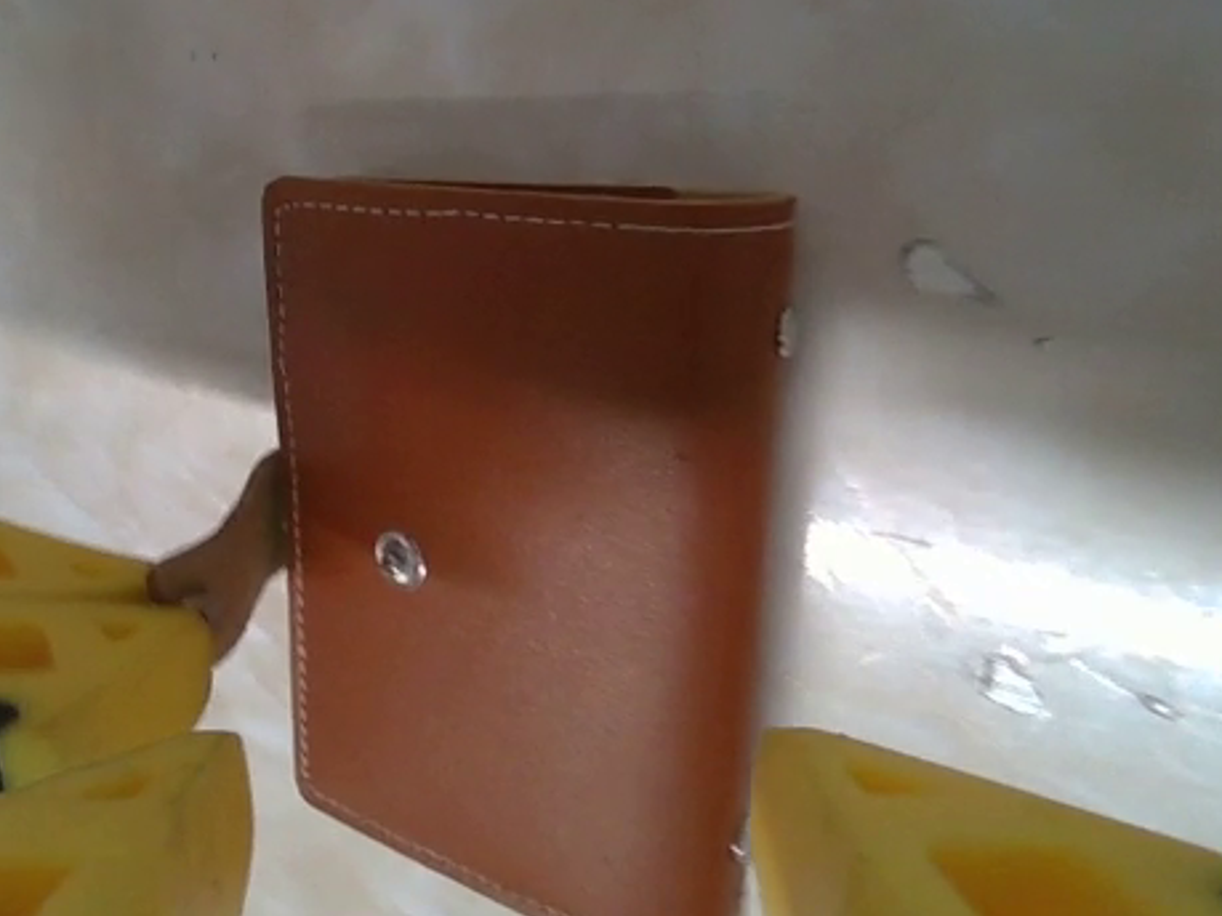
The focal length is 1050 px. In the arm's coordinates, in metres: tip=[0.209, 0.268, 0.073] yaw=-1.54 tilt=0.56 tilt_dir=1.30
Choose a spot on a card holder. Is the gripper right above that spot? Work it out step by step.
Card holder: pixel (536, 536)
Going straight down, the gripper lands at: (680, 584)
Offset right in the picture ~ -0.020 m
Offset up in the picture ~ 0.002 m
Picture right, in the arm's axes = (cos(yaw), sin(yaw)) = (cos(-1.54), sin(-1.54)) = (0.031, -1.000)
Picture up, in the arm's axes = (-sin(yaw), cos(yaw)) = (1.000, 0.031)
Move = offset right * picture right + offset up * picture up = -0.020 * (0.031, -1.000) + 0.002 * (1.000, 0.031) = (0.001, 0.020) m
Target = tip + move = (0.209, 0.268) + (0.001, 0.020) = (0.210, 0.288) m
Length of the move = sqrt(0.001**2 + 0.020**2) = 0.02002 m
Lined up (within 0.02 m)? 0.02002 >= 0.02, so no
